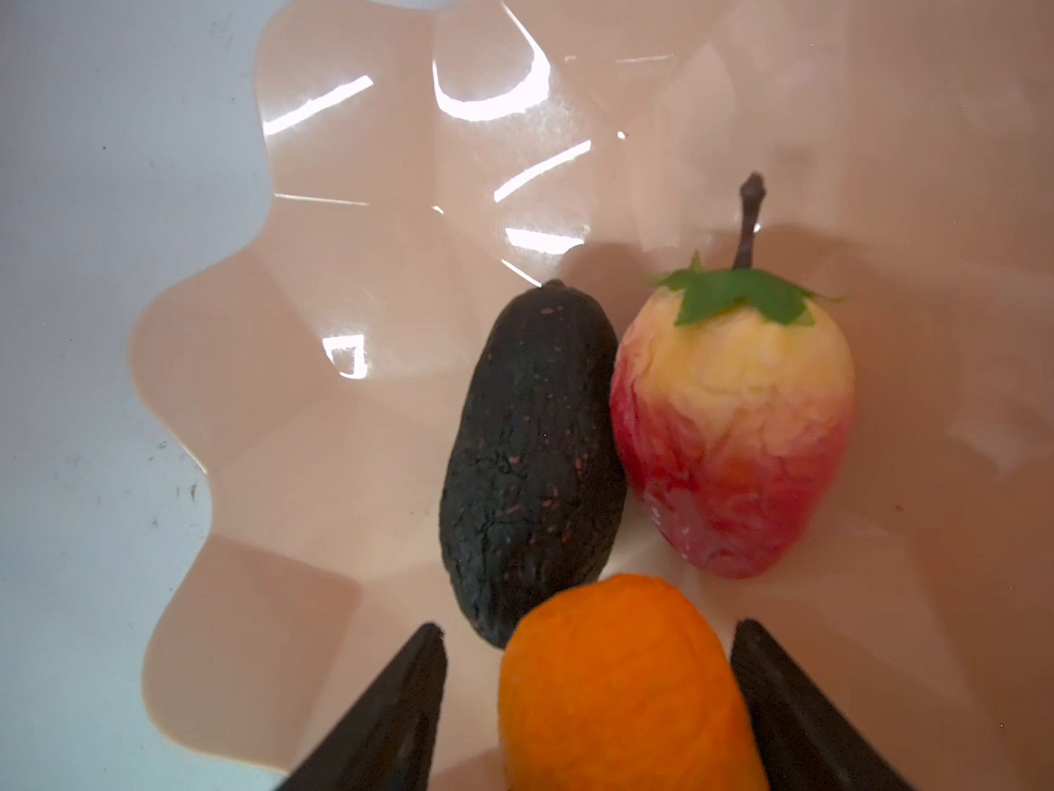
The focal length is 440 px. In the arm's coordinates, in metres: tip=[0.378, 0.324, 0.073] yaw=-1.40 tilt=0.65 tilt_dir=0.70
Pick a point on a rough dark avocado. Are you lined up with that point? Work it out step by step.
Rough dark avocado: pixel (531, 465)
Going straight down, the gripper lands at: (577, 646)
Gap right in the picture ≈ -0.014 m
Gap up in the picture ≈ 0.035 m
Picture right, in the arm's axes = (cos(yaw), sin(yaw)) = (cos(-1.40), sin(-1.40)) = (0.170, -0.985)
Picture up, in the arm's axes = (-sin(yaw), cos(yaw)) = (0.985, 0.170)
Move = gap right × picture right + gap up × picture up = -0.014 × (0.170, -0.985) + 0.035 × (0.985, 0.170) = (0.032, 0.020) m
Goal = tip + move = (0.378, 0.324) + (0.032, 0.020) = (0.410, 0.344) m
Distance to move = √(0.032² + 0.020²) = 0.038 m
Lined up (within 0.02 m)? 0.038 ≥ 0.02, so no
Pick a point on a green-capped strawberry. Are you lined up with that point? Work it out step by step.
Green-capped strawberry: pixel (727, 439)
Going straight down, the gripper lands at: (577, 646)
Gap right in the picture ≈ 0.031 m
Gap up in the picture ≈ 0.041 m
Picture right, in the arm's axes = (cos(yaw), sin(yaw)) = (cos(-1.40), sin(-1.40)) = (0.170, -0.985)
Picture up, in the arm's axes = (-sin(yaw), cos(yaw)) = (0.985, 0.170)
Move = gap right × picture right + gap up × picture up = 0.031 × (0.170, -0.985) + 0.041 × (0.985, 0.170) = (0.046, -0.024) m
Goal = tip + move = (0.378, 0.324) + (0.046, -0.024) = (0.424, 0.300) m
Distance to move = √(0.046² + (-0.024)²) = 0.052 m
Lined up (within 0.02 m)? 0.052 ≥ 0.02, so no
